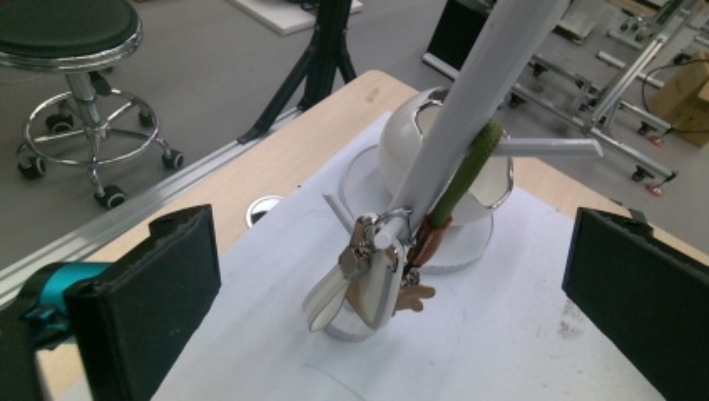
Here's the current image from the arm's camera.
Depth reading at the white stand at pixel x=489, y=94, in m?
It's 0.14 metres away.
Depth reading at the white bowl at pixel x=402, y=152, in m?
It's 0.31 metres away.
Depth reading at the spot at x=229, y=117, in m?
It's 1.36 metres away.
Depth reading at the spot at x=564, y=229, in m?
It's 0.43 metres away.
Depth reading at the spot at x=159, y=101, in m?
It's 1.32 metres away.
